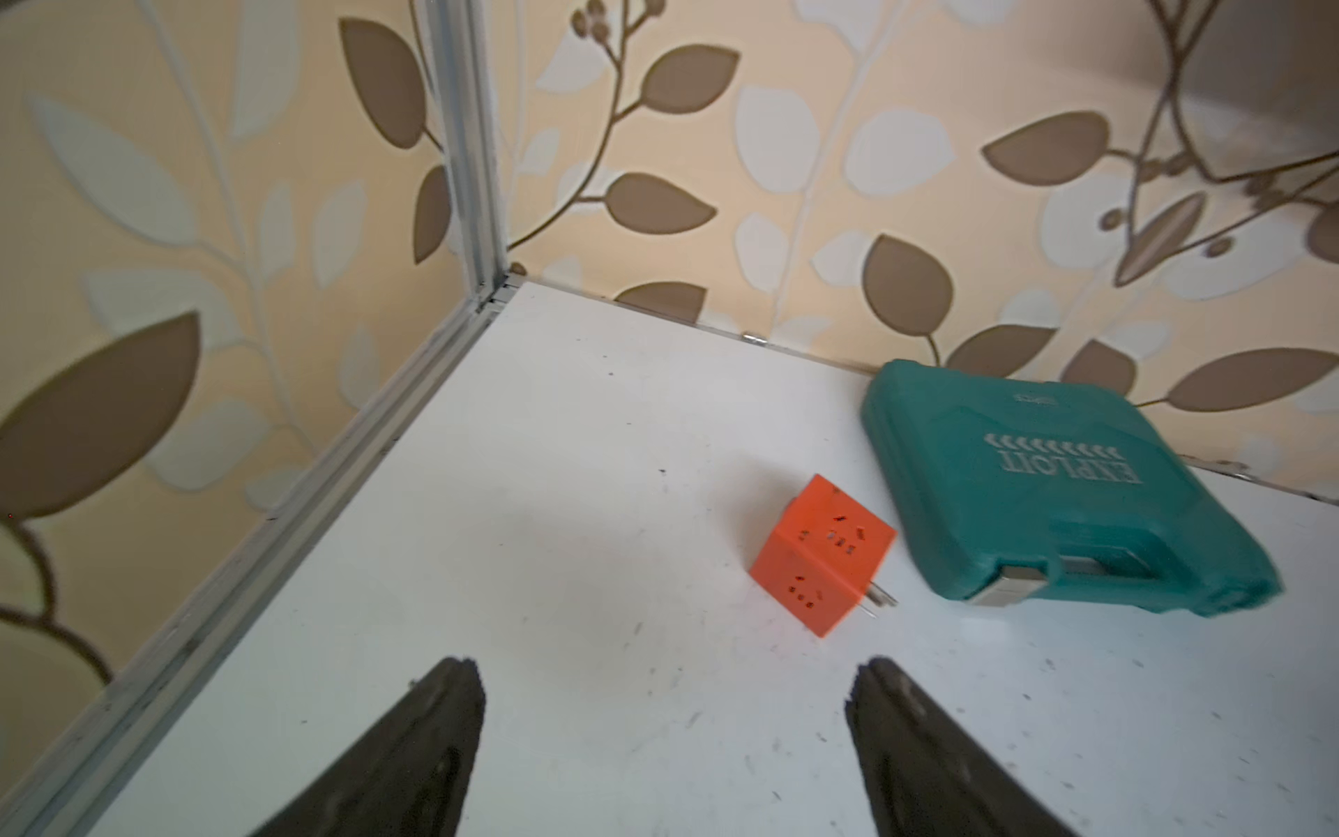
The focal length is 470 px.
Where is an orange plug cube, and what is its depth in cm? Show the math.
Position in the image: (821, 553)
Edges: (784, 607), (861, 505)
Span in the image = √((861 − 784)² + (607 − 505)²) = 128 px
Actual span ≈ 7.8 cm
Depth = focal length × actual span / span in the image = 470 × 7.8 / 128 = 28.6 cm
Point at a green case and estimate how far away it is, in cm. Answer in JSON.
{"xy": [1065, 492], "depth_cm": 34.5}
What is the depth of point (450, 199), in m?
0.453
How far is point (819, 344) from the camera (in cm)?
52.8
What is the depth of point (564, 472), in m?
0.352
